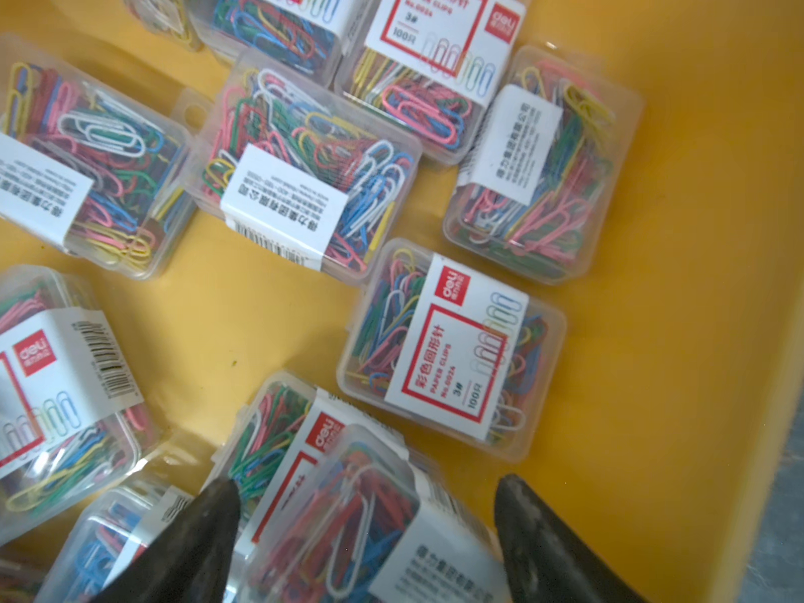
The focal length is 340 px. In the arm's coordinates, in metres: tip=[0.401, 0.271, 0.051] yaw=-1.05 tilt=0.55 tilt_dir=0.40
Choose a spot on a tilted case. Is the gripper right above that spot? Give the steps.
Tilted case: pixel (364, 528)
Spot straight below the gripper: (367, 493)
Error right in the picture ~ -0.002 m
Error up in the picture ~ -0.002 m
Picture right, in the arm's axes = (cos(yaw), sin(yaw)) = (cos(-1.05), sin(-1.05)) = (0.498, -0.867)
Picture up, in the arm's axes = (-sin(yaw), cos(yaw)) = (0.867, 0.498)
Move = error right * picture right + error up * picture up = -0.002 * (0.498, -0.867) + (-0.002) * (0.867, 0.498) = (-0.003, 0.001) m
Goal = tip + move = (0.401, 0.271) + (-0.003, 0.001) = (0.398, 0.272) m
Length of the move = sqrt((-0.003)**2 + 0.001**2) = 0.003 m
Lined up (within 0.02 m)? 0.003 < 0.02, so yes
